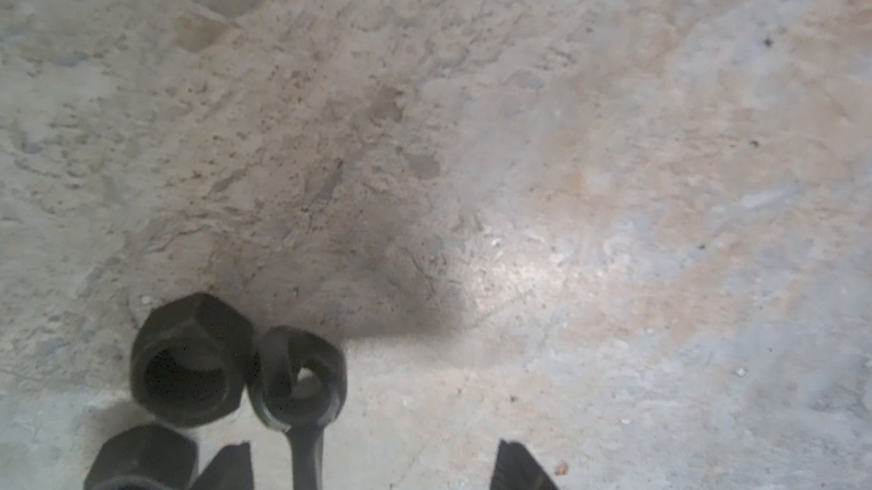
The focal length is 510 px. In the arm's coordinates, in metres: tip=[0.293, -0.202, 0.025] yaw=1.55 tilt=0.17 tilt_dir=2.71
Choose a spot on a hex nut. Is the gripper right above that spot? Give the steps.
Hex nut: at (190, 371)
Going straight down, the gripper lands at: (363, 392)
Error right in the image ≈ -0.034 m
Error up in the image ≈ 0.011 m
Image right, in the arm's axes = (cos(yaw), sin(yaw)) = (cos(1.55), sin(1.55)) = (0.021, 1.000)
Image up, in the arm's axes = (-sin(yaw), cos(yaw)) = (-1.000, 0.021)
Move = error right × image right + error up × image up = -0.034 × (0.021, 1.000) + 0.011 × (-1.000, 0.021) = (-0.012, -0.034) m
Goal = tip + move = (0.293, -0.202) + (-0.012, -0.034) = (0.281, -0.236) m
Distance to move = √((-0.012)² + (-0.034)²) = 0.036 m
Lined up (within 0.02 m)? 0.036 ≥ 0.02, so no
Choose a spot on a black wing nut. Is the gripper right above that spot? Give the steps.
Black wing nut: at (298, 386)
Going straight down, the gripper lands at: (363, 392)
Error right in the image ≈ -0.013 m
Error up in the image ≈ 0.005 m
Image right, in the arm's axes = (cos(yaw), sin(yaw)) = (cos(1.55), sin(1.55)) = (0.021, 1.000)
Image up, in the arm's axes = (-sin(yaw), cos(yaw)) = (-1.000, 0.021)
Move = error right × image right + error up × image up = -0.013 × (0.021, 1.000) + 0.005 × (-1.000, 0.021) = (-0.005, -0.013) m
Goal = tip + move = (0.293, -0.202) + (-0.005, -0.013) = (0.288, -0.215) m
Distance to move = √((-0.005)² + (-0.013)²) = 0.014 m
Lined up (within 0.02 m)? 0.014 < 0.02, so yes
